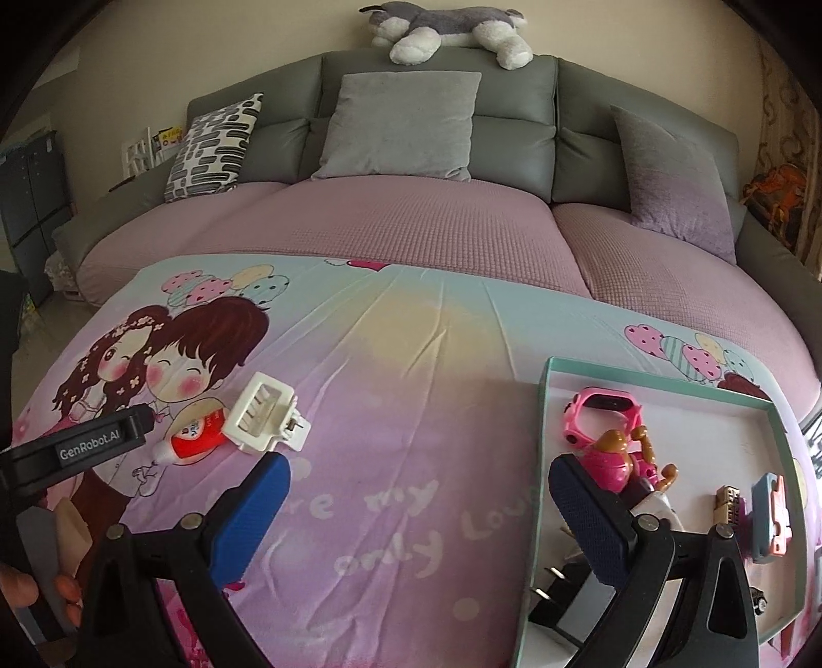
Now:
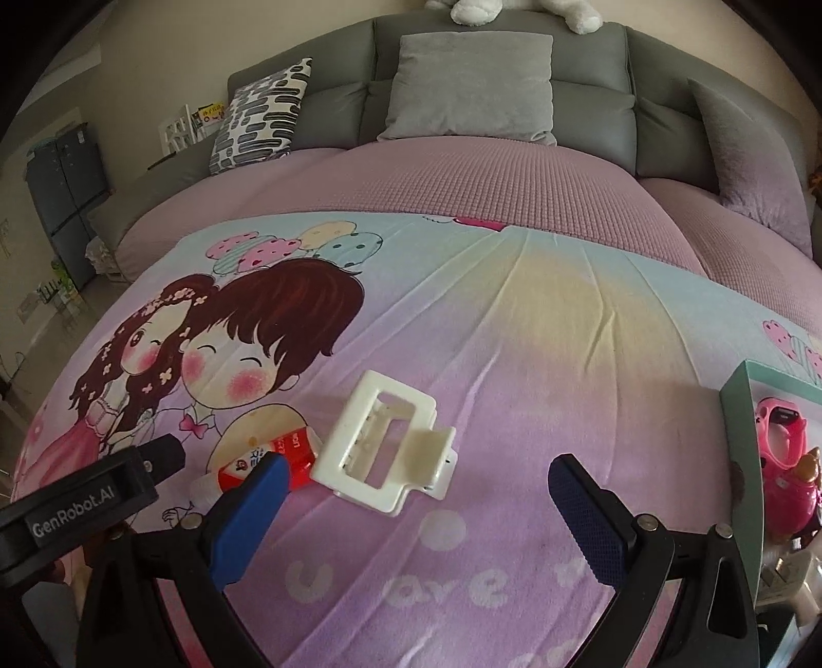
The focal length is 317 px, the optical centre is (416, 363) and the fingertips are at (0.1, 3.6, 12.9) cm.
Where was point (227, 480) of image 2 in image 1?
[176, 441]
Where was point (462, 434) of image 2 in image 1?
[314, 412]
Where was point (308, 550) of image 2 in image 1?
[222, 482]
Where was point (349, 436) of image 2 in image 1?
[242, 409]
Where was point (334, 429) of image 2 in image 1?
[234, 406]
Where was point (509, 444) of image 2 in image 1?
[344, 419]
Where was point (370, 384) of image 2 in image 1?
[256, 380]
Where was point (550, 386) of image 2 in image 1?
[378, 383]
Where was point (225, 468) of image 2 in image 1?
[175, 434]
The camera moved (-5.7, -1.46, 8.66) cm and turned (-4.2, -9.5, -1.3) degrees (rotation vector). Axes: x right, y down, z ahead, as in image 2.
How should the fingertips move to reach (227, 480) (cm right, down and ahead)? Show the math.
Match in image 1: (176, 441)
Lens distortion: large, but it mostly cancels out here
With the camera's turn undone = (176, 441) rotated by (4.2, 9.5, 1.3) degrees = (251, 406)
Parallax in y = 406 - 480 = -74 px
Pixels from centre = 406 - 363 = 43 px
Depth = (focal length * move down - pixels from centre * move ahead) / parallax = (317 * (-1.46) - 43 * 8.66) / (-74) = (-462.82 - 372.38) / (-74) = -835.2 / (-74) = 11.3 cm
Right of the camera ≈ -8.2 cm
Down from the camera ≈ 5.1 cm
From the fingertips = (right, down, depth) - fingertips = (-8.2, 5.1, 11.3) - (0.1, 3.6, 12.9) = (-8.3, 1.5, -1.6) cm
Between the fingers? no
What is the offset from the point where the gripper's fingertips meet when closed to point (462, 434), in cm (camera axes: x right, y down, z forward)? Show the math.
Match in image 1: (314, 412)
Lens distortion: too large to triangulate
Estimated depth ≈ 13.9 cm
Right of the camera = (x - centre x) * depth / focal length = (462 - 416) * 13.9 / 317 = 2.0 cm
Down from the camera = (y - centre y) * depth / focal length = (434 - 363) * 13.9 / 317 = 3.1 cm
From the fingertips = (right, down, depth) - fingertips = (2.0, 3.1, 13.9) - (0.1, 3.6, 12.9) = (1.9, -0.5, 1.0) cm
Between the fingers? maybe
